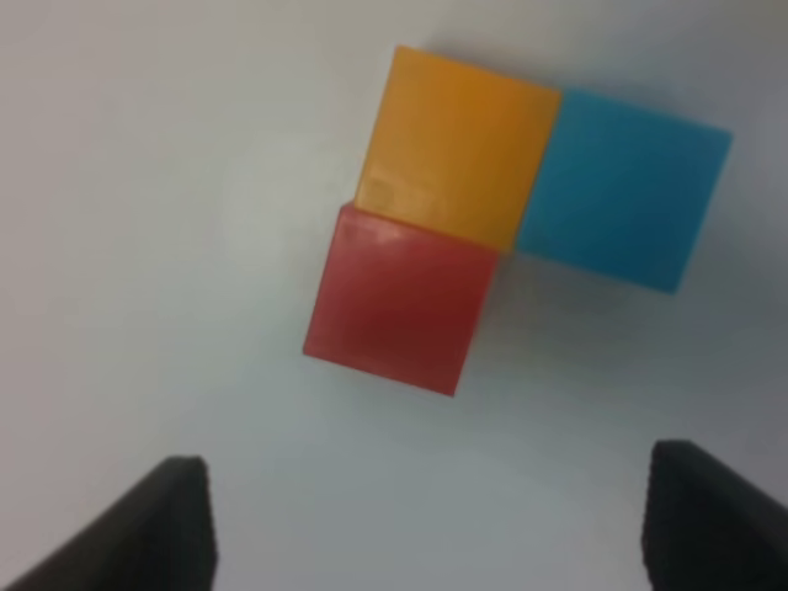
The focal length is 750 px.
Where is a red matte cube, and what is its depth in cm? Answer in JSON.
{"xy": [400, 299], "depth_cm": 18.7}
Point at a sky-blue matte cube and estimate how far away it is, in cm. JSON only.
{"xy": [622, 187], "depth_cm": 17.8}
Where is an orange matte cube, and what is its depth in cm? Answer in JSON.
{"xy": [462, 144], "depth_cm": 17.7}
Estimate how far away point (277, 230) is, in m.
0.227
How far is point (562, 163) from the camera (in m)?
0.177
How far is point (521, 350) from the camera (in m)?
0.228
